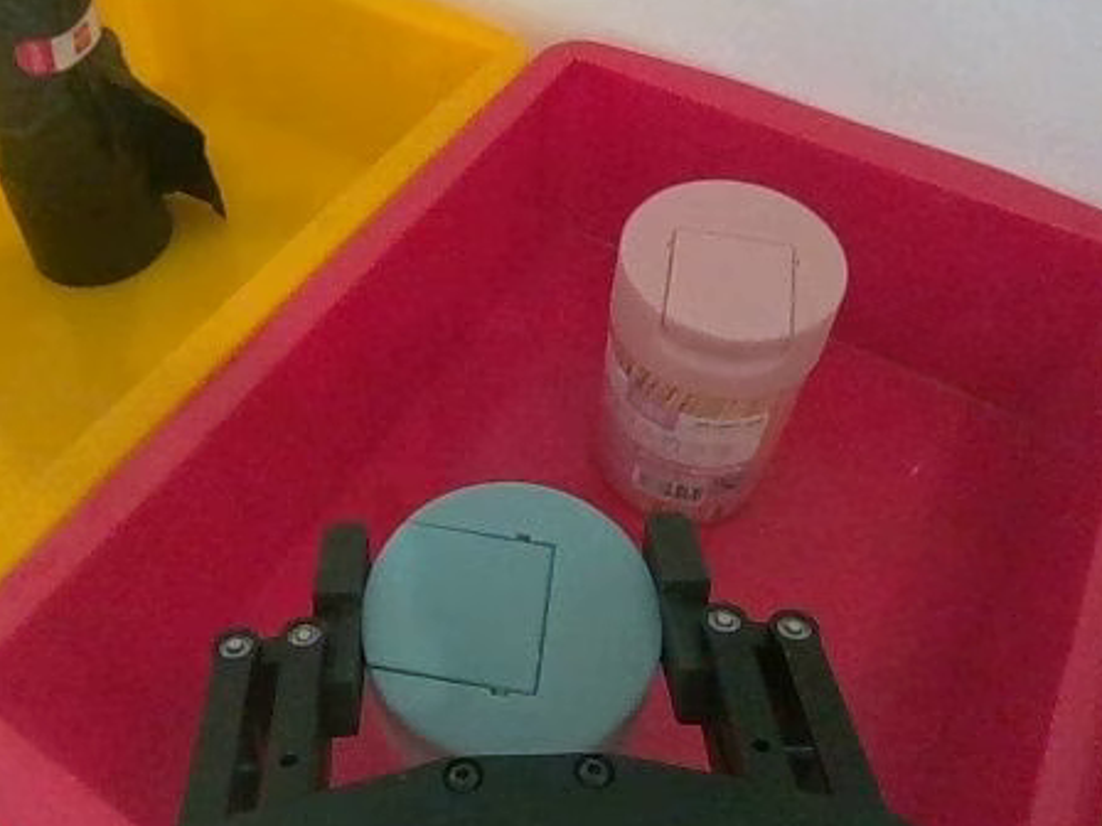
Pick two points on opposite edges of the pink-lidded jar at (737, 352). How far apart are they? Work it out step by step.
Actual size ≈ 4.5 cm
Opposite edges: (609, 327), (814, 368)
Size in pixels = √((814 - 609)² + (368 - 327)²) = 209 px
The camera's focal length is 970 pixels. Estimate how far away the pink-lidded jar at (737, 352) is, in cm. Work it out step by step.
Distance from the camera = focal length × actual size / size in pixels = 970 × 4.5 / 209 = 20.9 cm
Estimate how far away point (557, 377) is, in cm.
28.8
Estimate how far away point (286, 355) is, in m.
0.212
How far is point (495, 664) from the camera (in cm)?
15.4
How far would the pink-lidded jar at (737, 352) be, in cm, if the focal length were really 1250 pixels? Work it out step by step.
Distance from the camera = focal length × actual size / size in pixels = 1250 × 4.5 / 209 = 26.9 cm
